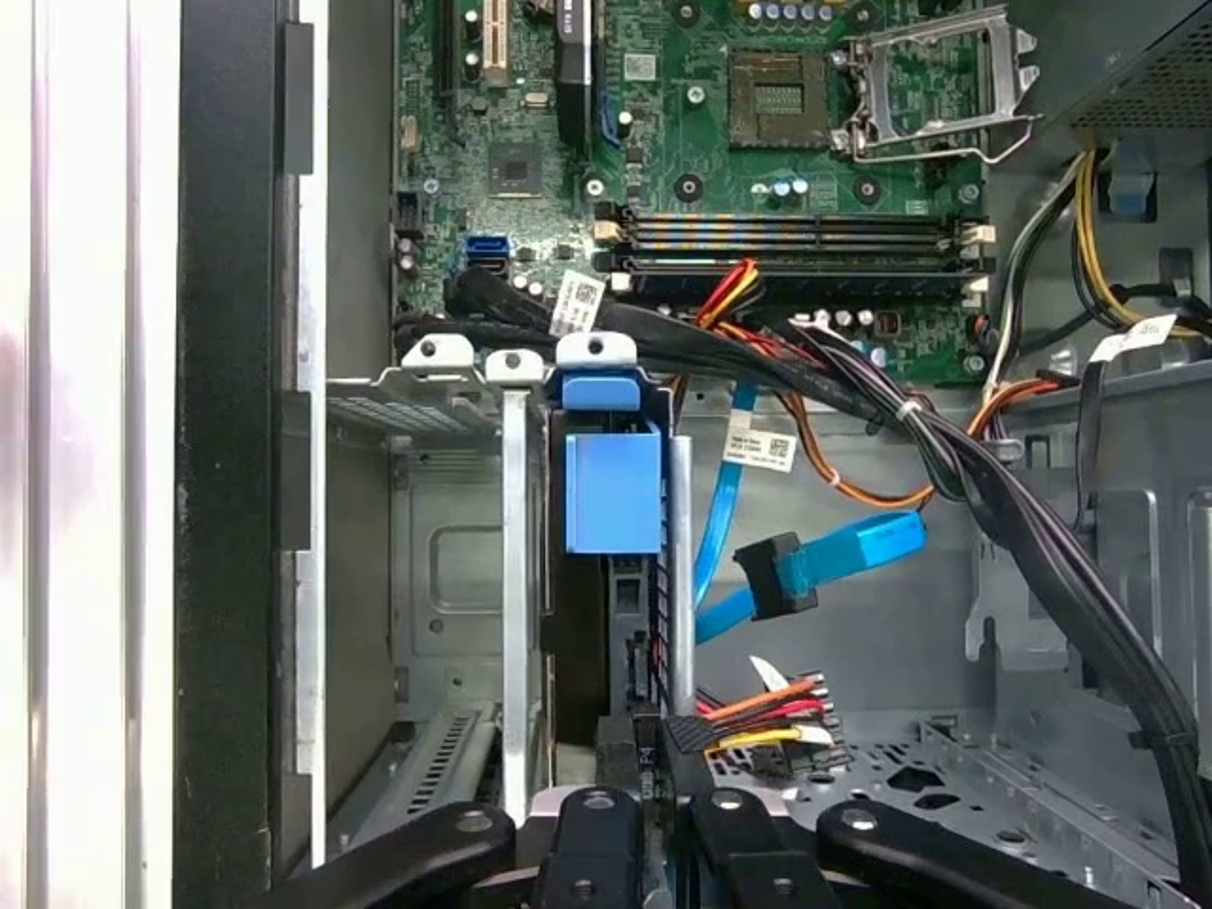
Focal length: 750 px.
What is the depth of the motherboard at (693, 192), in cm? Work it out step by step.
True size: about 24.1 cm
Opposite edges: (394, 192), (981, 192)
Size in the image = 981 - 394 = 587 px
Depth = focal length * true size / size in the image = 750 * 24.1 / 587 = 30.8 cm
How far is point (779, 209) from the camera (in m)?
0.310
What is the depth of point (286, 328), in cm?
14.9
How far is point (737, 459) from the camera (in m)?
0.267
